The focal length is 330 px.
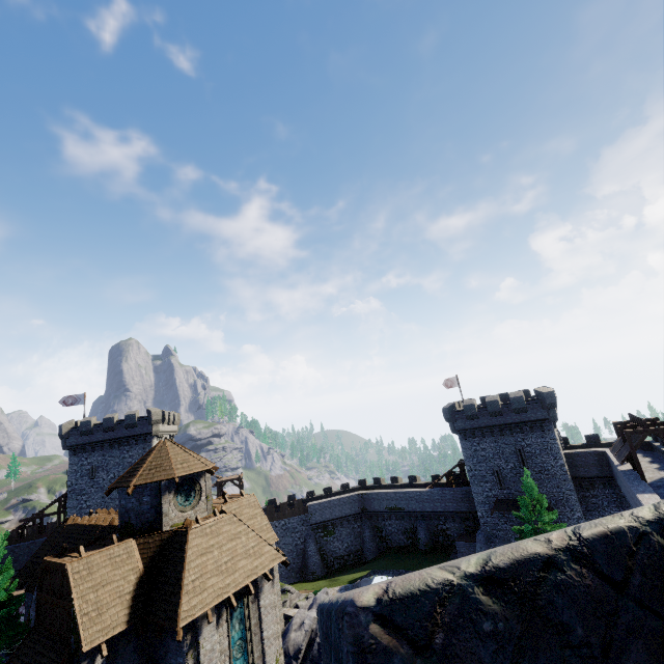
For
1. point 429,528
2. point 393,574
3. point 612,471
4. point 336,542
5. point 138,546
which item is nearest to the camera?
point 138,546

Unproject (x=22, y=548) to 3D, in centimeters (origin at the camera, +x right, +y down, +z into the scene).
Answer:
(-3667, 2561, 3931)

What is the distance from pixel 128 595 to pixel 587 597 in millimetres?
22496

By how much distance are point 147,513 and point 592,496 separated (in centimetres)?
4147

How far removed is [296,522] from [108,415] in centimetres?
2914

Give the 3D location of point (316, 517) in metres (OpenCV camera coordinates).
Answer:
(-2.14, 26.39, 47.31)

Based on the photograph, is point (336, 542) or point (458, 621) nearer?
point (458, 621)

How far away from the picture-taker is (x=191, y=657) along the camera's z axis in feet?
50.0

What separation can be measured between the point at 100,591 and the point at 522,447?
3764cm

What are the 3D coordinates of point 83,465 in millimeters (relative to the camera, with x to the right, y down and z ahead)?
(-30920, 16590, 41312)

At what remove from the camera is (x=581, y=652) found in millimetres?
1057

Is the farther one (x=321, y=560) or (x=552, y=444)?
(x=321, y=560)

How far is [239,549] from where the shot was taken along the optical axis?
62.8 feet

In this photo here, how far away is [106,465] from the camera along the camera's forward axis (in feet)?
137

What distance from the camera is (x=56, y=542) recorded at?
25750 millimetres

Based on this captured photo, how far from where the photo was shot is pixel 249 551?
19422 mm

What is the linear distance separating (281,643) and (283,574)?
3002cm

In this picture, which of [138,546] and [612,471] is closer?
[138,546]

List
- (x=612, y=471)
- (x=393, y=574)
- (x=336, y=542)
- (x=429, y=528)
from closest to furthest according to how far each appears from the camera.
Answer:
(x=612, y=471) → (x=393, y=574) → (x=429, y=528) → (x=336, y=542)

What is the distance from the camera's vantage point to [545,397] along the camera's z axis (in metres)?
34.7

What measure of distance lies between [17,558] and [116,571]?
1453 inches

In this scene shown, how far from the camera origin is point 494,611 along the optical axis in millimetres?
1043

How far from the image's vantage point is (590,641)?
1.07m
